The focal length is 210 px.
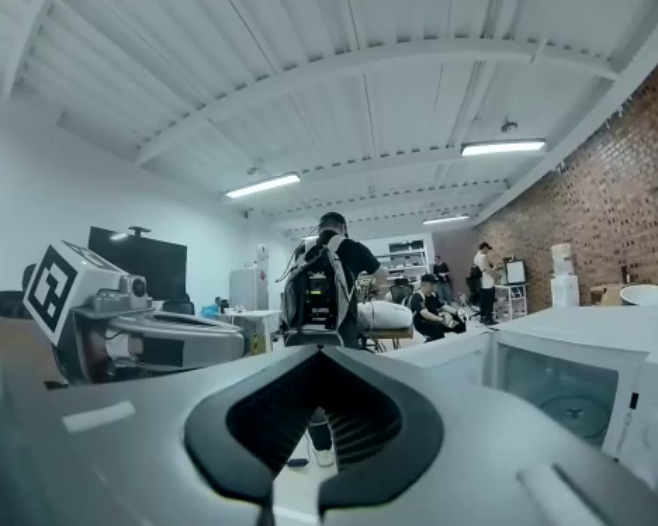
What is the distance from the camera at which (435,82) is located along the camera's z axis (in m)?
1.564

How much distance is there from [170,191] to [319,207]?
2815 millimetres

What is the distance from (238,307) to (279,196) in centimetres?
222.1

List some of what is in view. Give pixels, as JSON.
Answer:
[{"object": "microwave", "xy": [578, 386]}]

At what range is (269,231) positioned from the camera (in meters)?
4.781

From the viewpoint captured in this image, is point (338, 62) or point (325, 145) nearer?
point (338, 62)

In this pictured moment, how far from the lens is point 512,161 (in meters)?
2.870

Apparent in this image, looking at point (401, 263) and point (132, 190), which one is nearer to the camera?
point (132, 190)

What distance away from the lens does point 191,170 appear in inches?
108.45

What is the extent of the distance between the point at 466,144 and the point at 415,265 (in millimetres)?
2944

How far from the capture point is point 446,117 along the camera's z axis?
205.6 centimetres

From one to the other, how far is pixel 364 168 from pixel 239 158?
6.087 ft

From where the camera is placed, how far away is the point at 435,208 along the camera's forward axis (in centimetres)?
443.9

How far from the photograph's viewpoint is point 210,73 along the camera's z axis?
1314 millimetres

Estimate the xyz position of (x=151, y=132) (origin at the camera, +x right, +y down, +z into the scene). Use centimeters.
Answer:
(-214.9, -153.1, 180.9)

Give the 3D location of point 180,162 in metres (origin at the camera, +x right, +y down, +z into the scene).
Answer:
(-2.160, -1.431, 2.492)

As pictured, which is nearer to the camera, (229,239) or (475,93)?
(475,93)

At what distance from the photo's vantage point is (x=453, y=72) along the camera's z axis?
1.414 meters
